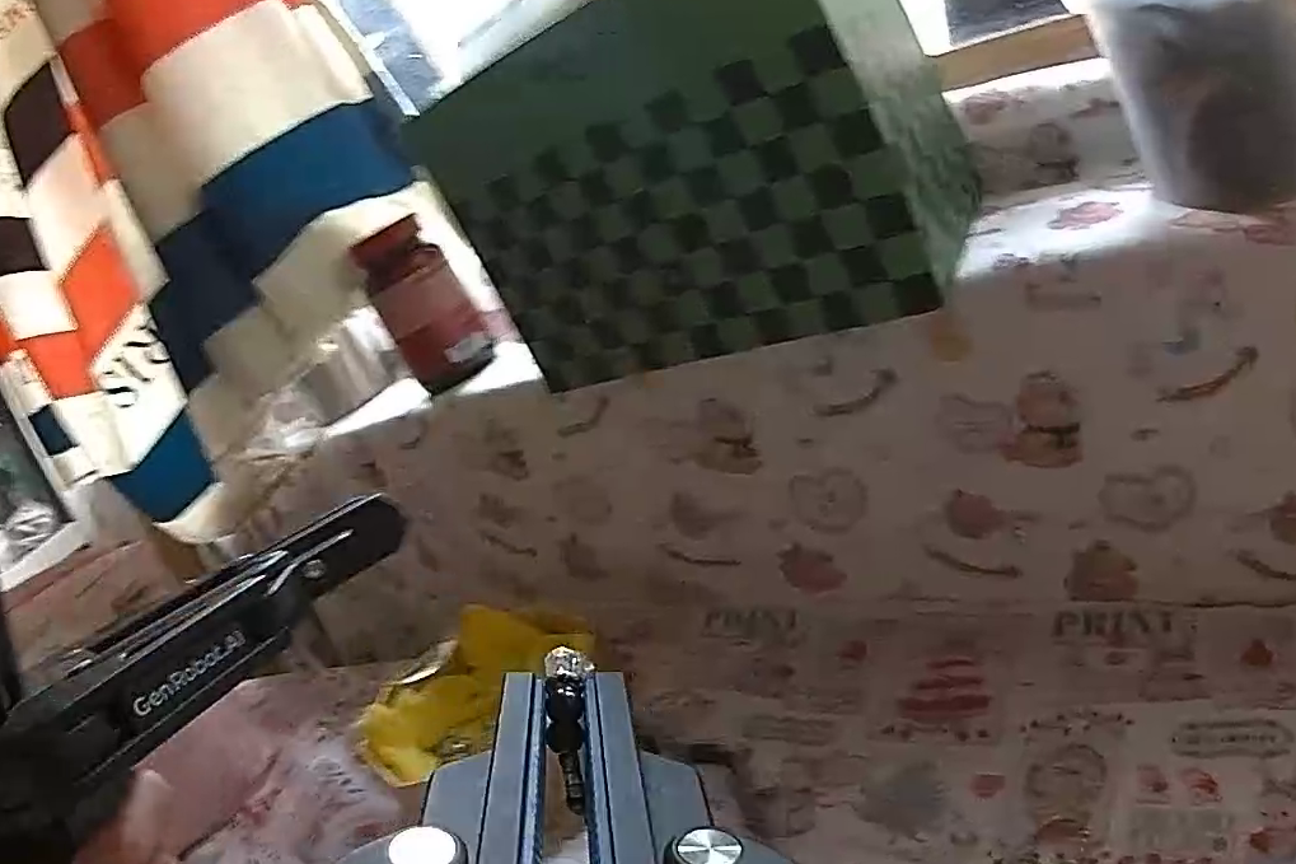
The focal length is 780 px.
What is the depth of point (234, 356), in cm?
41.4
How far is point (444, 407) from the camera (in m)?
0.426
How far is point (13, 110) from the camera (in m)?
0.420
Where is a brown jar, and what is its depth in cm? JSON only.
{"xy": [417, 292], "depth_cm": 42.7}
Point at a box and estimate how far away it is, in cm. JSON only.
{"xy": [721, 160], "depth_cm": 22.5}
